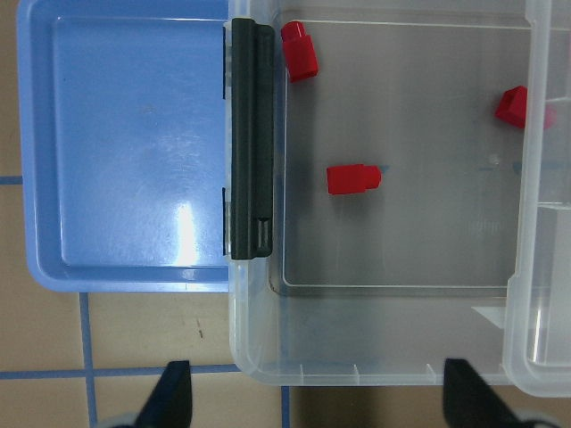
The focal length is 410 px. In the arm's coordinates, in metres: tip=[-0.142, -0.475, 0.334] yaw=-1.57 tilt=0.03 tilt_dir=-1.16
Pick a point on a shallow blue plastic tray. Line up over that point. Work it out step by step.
Shallow blue plastic tray: at (135, 151)
Where the gripper would land: (291, 237)
Error right in the image ≈ -0.180 m
Error up in the image ≈ 0.103 m
Image right, in the arm's axes = (cos(yaw), sin(yaw)) = (cos(-1.57), sin(-1.57)) = (0.001, -1.000)
Image up, in the arm's axes = (-sin(yaw), cos(yaw)) = (1.000, 0.001)
Move = error right × image right + error up × image up = -0.180 × (0.001, -1.000) + 0.103 × (1.000, 0.001) = (0.103, 0.180) m
New position = tip + move = (-0.142, -0.475) + (0.103, 0.180) = (-0.039, -0.295) m
Distance to move = √(0.103² + 0.180²) = 0.207 m
Already lined up (within 0.02 m)? 0.207 ≥ 0.02, so no
